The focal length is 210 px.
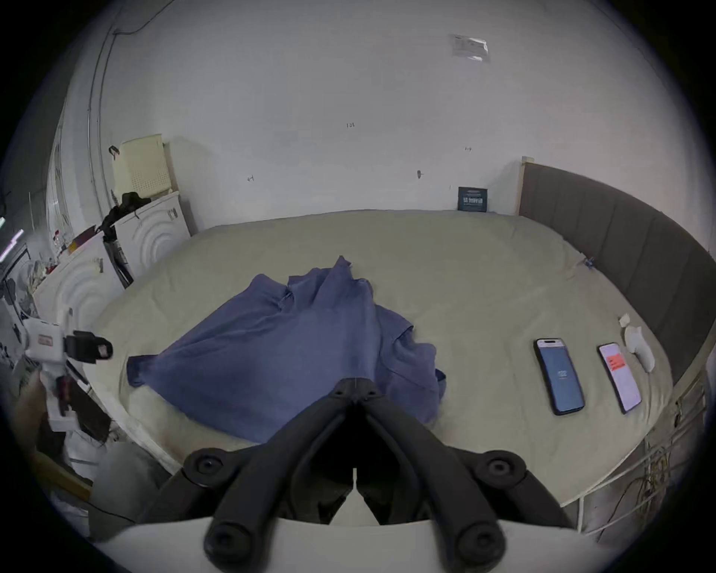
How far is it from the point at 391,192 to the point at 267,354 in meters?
1.031

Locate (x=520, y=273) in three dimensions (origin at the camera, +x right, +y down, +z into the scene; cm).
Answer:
(43.0, -3.6, 45.5)

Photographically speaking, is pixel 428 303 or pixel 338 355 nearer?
pixel 338 355

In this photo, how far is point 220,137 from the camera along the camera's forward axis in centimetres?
92.4

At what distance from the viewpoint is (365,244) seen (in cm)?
68.9

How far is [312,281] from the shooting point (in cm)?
46.6

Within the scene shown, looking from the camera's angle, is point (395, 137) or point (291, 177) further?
point (291, 177)

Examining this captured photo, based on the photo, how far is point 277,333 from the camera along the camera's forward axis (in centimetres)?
35.3

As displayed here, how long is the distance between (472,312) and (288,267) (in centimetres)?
49.5

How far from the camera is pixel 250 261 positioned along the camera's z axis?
2.197 feet

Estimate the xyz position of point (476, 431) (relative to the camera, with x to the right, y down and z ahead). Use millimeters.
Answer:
(154, 189, 206)

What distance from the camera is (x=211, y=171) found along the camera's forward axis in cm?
105.8

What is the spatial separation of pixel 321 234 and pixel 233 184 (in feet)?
2.803

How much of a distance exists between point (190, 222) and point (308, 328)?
5.494 feet

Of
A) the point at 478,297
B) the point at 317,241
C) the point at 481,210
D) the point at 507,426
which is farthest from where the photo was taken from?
the point at 481,210

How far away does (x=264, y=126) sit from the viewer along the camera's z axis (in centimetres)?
89.5

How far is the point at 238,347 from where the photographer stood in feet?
1.059

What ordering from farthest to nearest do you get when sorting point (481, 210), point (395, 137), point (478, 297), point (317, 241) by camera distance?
point (481, 210) → point (395, 137) → point (317, 241) → point (478, 297)

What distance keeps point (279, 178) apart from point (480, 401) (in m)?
1.318

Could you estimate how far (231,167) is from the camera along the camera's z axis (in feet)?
3.432

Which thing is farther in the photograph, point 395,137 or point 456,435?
point 395,137

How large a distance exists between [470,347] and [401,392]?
0.155 meters

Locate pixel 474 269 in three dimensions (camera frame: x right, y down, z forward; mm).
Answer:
(302, -44, 495)
